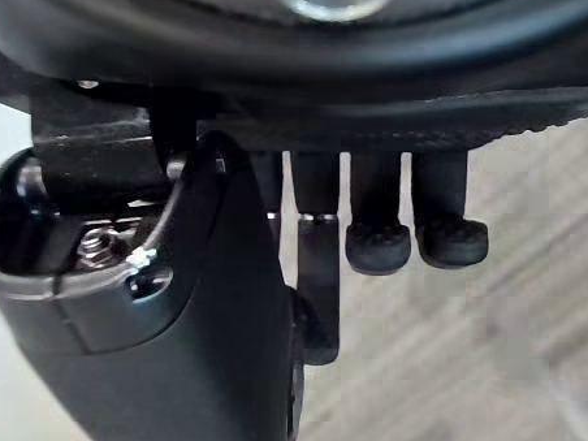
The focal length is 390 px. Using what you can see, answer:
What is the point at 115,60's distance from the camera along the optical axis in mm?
51

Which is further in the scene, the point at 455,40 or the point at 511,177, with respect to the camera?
the point at 511,177

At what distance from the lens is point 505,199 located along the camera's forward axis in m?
0.595

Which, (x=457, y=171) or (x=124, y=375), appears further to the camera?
(x=457, y=171)

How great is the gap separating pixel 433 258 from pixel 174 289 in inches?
4.29

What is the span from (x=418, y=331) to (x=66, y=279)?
678 millimetres

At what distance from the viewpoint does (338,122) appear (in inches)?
2.72

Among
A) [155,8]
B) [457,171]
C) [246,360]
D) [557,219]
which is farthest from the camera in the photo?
[557,219]

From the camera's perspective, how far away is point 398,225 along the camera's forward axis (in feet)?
0.470

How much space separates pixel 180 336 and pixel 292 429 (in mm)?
59

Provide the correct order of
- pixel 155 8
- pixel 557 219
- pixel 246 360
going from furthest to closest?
1. pixel 557 219
2. pixel 246 360
3. pixel 155 8

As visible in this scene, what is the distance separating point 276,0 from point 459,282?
65.2 centimetres

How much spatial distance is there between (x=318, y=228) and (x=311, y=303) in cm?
2.7

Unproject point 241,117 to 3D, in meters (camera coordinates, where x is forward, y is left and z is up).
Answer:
(0.068, 0.009, 0.018)

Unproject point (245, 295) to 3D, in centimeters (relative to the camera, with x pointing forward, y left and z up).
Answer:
(6.6, 0.8, -1.2)

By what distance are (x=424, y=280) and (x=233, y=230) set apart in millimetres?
645

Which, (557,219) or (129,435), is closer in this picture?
(129,435)

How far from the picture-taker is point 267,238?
0.243 feet

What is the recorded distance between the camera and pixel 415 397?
652mm

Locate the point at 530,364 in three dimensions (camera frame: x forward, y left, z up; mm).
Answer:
(565, -339, -207)

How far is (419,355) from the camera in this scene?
2.151ft

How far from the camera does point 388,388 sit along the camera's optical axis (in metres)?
0.681

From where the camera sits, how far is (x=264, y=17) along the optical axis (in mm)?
48
